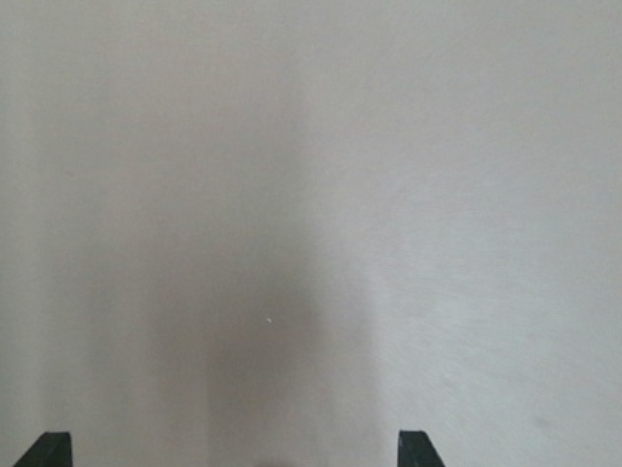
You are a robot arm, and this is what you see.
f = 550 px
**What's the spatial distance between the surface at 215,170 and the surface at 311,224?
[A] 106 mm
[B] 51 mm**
[B] 51 mm

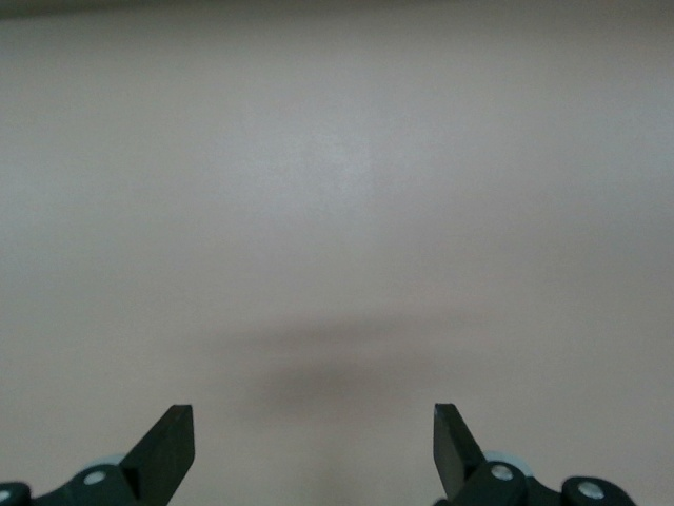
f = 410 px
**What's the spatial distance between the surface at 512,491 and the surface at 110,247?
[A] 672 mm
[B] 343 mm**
[A] 672 mm

